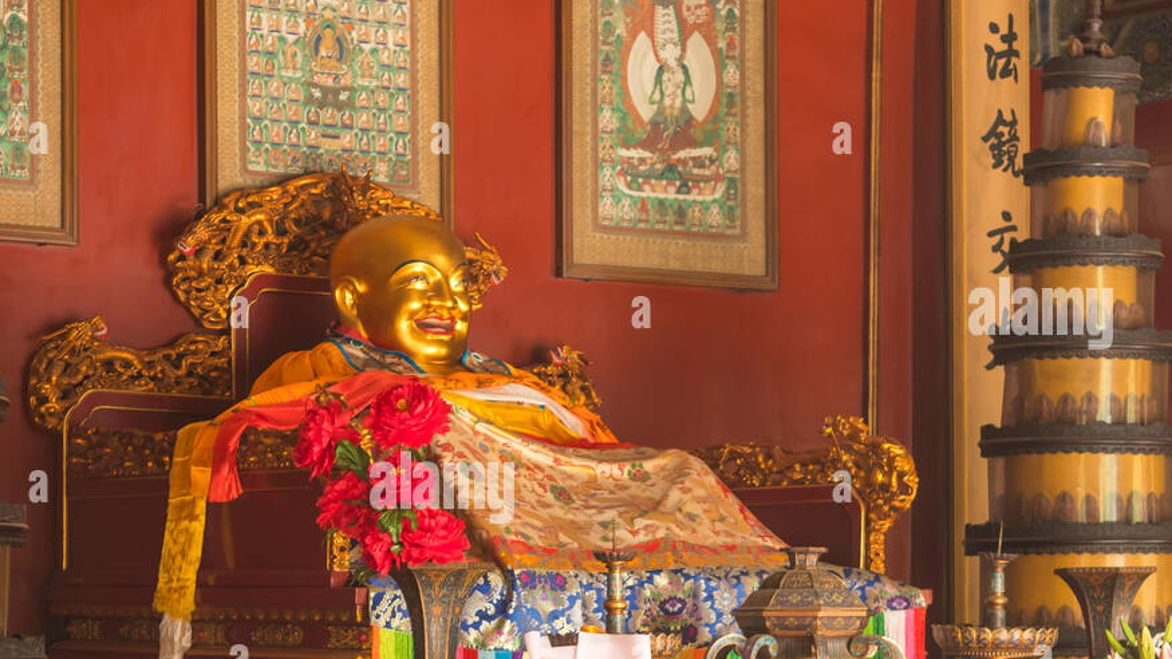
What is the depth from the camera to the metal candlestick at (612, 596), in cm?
410.9
